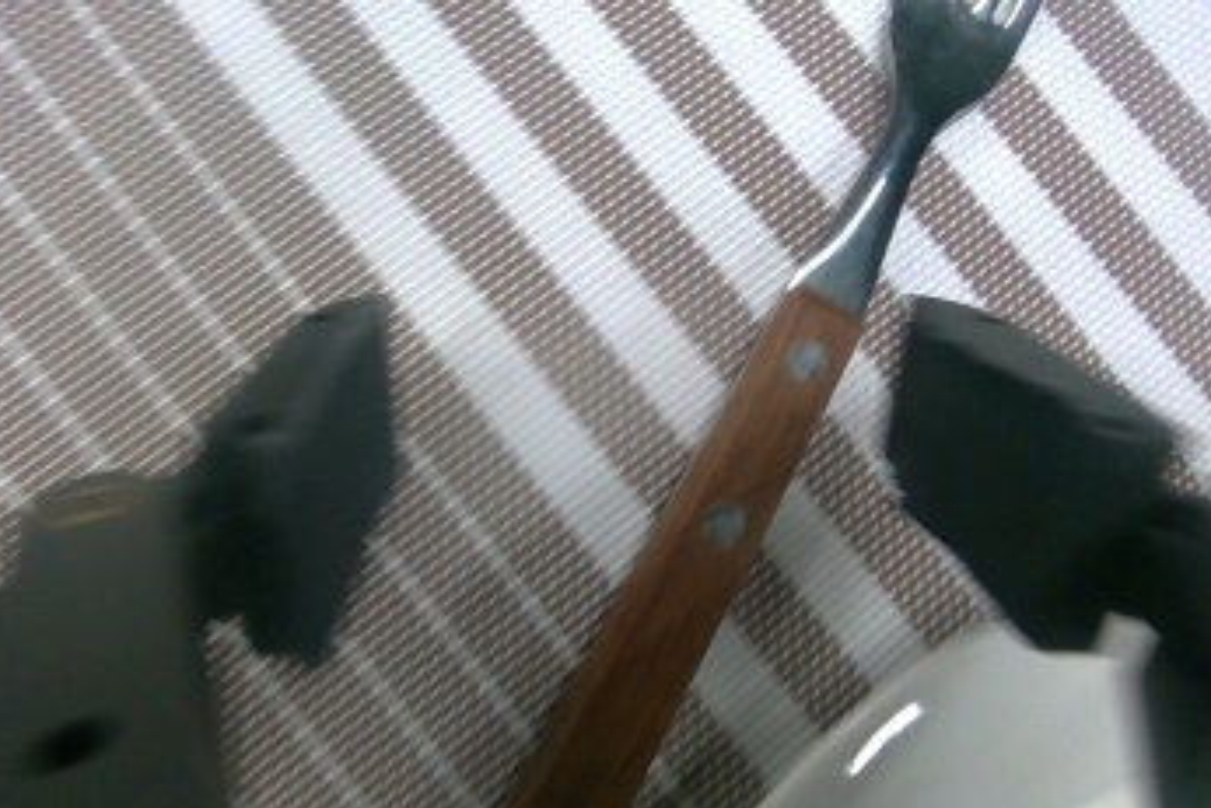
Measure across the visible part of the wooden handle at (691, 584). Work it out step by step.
Physical size ~ 1.4 cm
Endpoints: (641, 557), (731, 605)
Size in the image = sqrt((731 - 641)**2 + (605 - 557)**2) = 102 px
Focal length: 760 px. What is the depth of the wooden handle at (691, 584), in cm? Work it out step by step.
Depth = focal length * physical size / size in the image = 760 * 1.4 / 102 = 10.4 cm
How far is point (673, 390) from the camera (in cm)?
12.0
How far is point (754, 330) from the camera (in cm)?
12.3
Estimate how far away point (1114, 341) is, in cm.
13.0
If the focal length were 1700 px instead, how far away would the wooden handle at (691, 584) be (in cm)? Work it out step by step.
Depth = focal length * physical size / size in the image = 1700 * 1.4 / 102 = 23.3 cm
